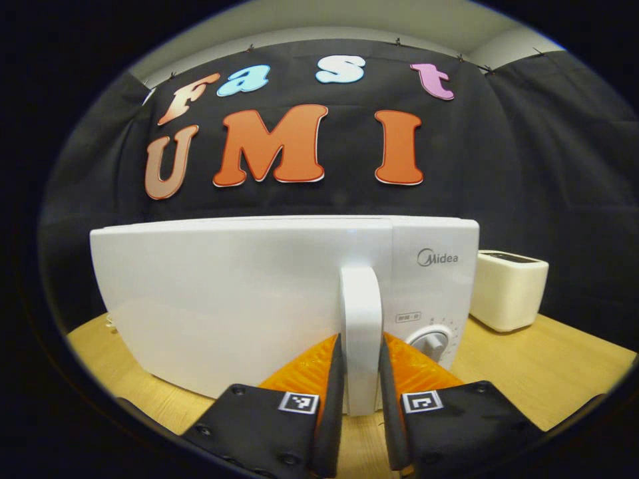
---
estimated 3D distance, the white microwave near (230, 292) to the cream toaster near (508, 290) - 39.3 cm.
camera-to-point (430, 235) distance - 13.2 cm.
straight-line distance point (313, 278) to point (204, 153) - 75.8 cm.
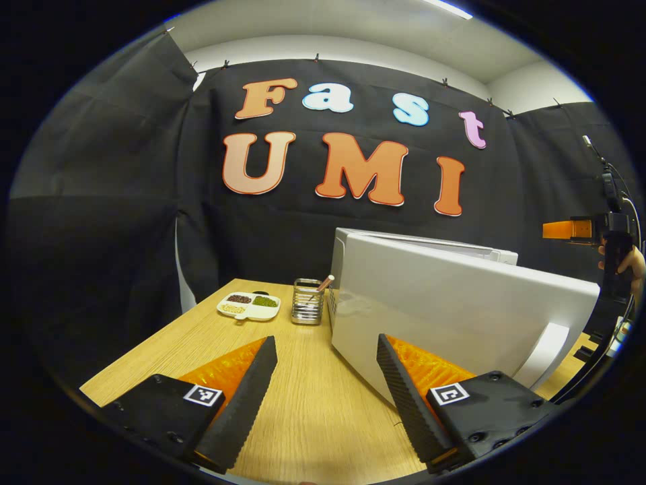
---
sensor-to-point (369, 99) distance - 80.8 cm.
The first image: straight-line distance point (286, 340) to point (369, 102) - 82.5 cm.
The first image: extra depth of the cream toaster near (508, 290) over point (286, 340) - 10.8 cm.
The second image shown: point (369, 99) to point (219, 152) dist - 75.8 cm.
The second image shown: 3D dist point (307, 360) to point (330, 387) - 8.4 cm.
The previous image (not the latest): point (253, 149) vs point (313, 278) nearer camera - Point (313, 278).
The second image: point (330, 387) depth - 26.7 cm.
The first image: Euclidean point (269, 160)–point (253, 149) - 7.9 cm.
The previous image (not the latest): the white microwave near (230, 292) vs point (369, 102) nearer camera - The white microwave near (230, 292).
